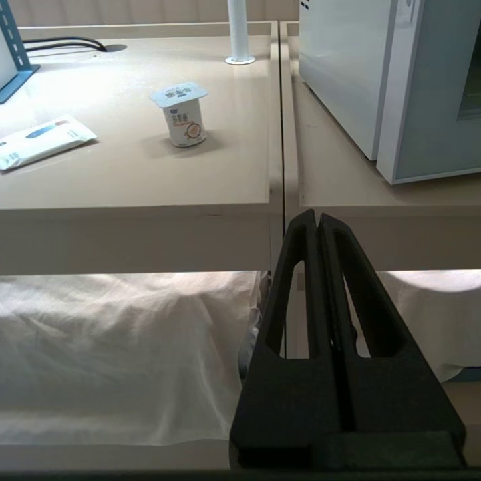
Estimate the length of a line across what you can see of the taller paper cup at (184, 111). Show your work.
Actual span ≈ 7.7 cm
Endpoints: (175, 84), (196, 144)
Apparent span = √((196 − 175)² + (144 − 84)²) = 64 px
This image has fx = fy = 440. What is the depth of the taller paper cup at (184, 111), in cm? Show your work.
Depth = focal length × actual span / apparent span = 440 × 7.7 / 64 = 52.9 cm
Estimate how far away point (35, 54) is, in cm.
90.2
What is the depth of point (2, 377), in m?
0.80
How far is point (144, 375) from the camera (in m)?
0.78
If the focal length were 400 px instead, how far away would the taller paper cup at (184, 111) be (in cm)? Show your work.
Depth = focal length × actual span / apparent span = 400 × 7.7 / 64 = 48.1 cm
